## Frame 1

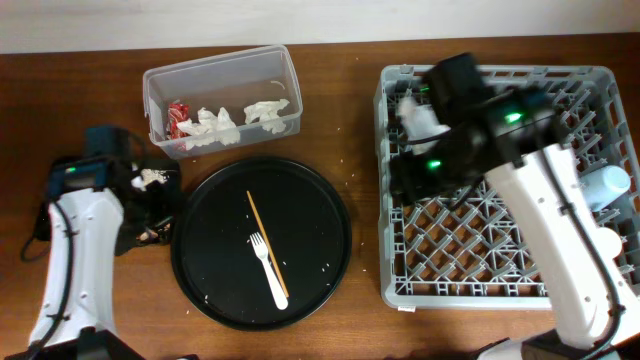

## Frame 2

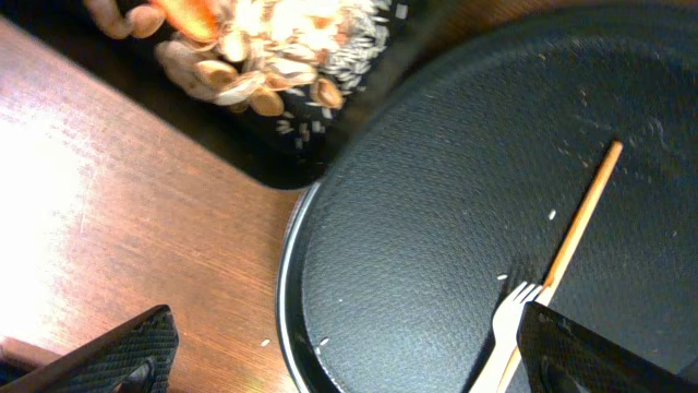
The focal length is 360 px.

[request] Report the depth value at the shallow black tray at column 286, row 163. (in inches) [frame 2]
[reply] 7.8
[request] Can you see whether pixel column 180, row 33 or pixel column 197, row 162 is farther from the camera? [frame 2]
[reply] pixel column 197, row 162
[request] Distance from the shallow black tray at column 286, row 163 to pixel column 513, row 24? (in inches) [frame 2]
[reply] 5.6
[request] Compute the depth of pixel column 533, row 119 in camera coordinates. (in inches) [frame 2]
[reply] 8.1
